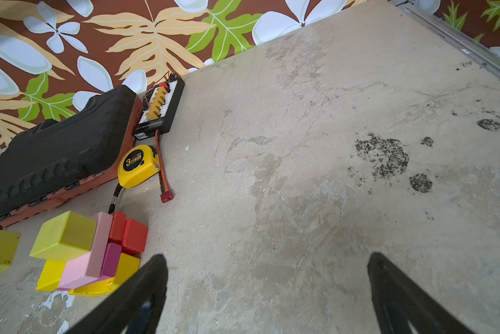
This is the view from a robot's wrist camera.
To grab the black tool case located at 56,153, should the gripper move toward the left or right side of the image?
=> left
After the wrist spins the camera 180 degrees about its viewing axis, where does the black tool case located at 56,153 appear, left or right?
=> right
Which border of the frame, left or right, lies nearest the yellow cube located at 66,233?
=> left
